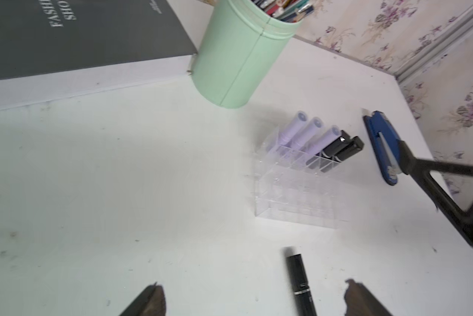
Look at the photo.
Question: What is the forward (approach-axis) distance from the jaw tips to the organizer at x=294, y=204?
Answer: 9.5 in.

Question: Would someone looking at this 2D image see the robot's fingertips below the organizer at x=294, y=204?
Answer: Yes.

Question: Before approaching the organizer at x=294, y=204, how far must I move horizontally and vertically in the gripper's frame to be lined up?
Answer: 2.2 in to the right, 5.8 in down.

